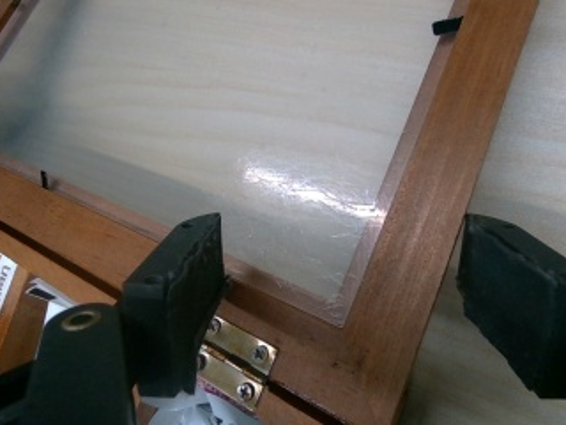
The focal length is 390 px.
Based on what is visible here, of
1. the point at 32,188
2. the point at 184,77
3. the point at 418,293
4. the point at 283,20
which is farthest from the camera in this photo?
the point at 184,77

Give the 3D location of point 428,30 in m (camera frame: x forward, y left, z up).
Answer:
(0.141, -0.055, 0.068)

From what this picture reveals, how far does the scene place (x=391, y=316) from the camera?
0.291ft

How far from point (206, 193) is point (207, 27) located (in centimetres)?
8.3

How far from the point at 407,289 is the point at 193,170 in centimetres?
12.0

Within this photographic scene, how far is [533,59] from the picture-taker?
0.124 metres

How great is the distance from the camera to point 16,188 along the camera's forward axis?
0.492ft

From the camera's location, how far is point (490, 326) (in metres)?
0.077

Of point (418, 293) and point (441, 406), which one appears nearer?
point (418, 293)

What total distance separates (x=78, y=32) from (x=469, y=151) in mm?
235

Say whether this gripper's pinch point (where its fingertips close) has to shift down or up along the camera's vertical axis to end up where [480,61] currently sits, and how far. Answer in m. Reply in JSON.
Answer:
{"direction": "up", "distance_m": 0.047}

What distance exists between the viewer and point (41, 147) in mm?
231

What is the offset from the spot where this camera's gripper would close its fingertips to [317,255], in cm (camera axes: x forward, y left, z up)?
(3.5, 0.3, -1.0)

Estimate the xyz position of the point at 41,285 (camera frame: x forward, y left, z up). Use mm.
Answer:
(135, 82, -25)

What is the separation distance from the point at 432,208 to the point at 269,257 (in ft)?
0.256

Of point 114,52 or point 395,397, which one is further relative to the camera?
point 114,52

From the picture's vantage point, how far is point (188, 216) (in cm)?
17.7

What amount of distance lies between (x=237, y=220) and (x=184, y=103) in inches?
2.61

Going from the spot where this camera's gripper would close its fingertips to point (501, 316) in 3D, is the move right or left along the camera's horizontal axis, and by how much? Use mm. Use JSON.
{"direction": "right", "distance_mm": 27}

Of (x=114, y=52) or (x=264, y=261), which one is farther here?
(x=114, y=52)

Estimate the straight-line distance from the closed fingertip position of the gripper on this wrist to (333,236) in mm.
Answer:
34

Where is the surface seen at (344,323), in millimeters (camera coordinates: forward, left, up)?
(93, -15, -27)

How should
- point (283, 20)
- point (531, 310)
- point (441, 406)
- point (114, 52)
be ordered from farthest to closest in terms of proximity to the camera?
point (114, 52) > point (283, 20) > point (441, 406) > point (531, 310)

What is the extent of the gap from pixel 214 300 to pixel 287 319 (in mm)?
19

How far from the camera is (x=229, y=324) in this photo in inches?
3.97

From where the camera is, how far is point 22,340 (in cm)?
13.8

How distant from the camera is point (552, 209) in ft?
0.378
